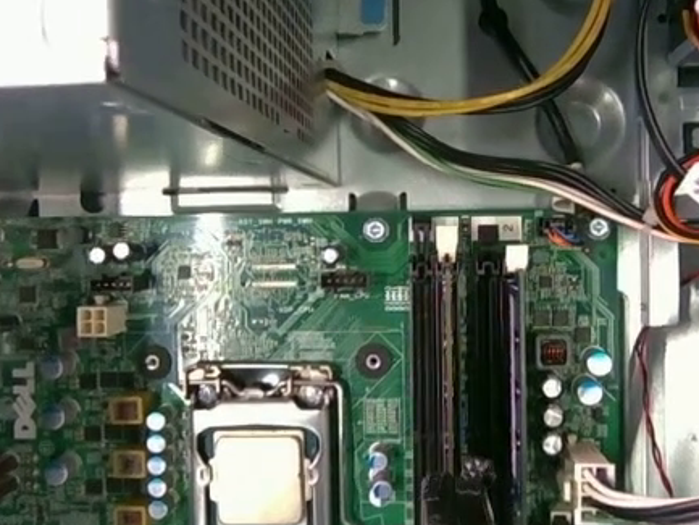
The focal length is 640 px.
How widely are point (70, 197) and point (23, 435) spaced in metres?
0.084

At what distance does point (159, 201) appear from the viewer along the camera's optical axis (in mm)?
228

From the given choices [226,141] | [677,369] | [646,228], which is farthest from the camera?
[677,369]

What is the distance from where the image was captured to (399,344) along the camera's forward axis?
0.691 ft

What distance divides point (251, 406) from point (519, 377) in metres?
0.087

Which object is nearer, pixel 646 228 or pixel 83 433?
pixel 646 228

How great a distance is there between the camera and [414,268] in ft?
0.676

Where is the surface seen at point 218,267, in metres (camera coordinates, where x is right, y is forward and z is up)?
(-0.043, 0.220, -0.002)

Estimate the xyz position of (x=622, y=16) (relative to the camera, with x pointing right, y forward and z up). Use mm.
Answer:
(92, 206, 83)

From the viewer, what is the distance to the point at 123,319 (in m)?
0.224

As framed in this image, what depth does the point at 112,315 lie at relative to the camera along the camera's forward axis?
21.7 centimetres

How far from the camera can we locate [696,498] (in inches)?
6.10

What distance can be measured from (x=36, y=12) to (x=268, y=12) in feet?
0.238

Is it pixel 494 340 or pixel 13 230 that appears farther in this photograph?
pixel 13 230

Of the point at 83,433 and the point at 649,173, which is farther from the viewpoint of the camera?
the point at 83,433

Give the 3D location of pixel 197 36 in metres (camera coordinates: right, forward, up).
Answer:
(-0.023, 0.098, 0.034)

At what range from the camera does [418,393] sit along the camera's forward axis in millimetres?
208

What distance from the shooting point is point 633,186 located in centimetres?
20.8

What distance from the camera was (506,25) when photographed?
0.212 m

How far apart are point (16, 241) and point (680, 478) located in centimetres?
24.3

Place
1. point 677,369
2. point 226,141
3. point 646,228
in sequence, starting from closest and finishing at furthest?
point 226,141, point 646,228, point 677,369
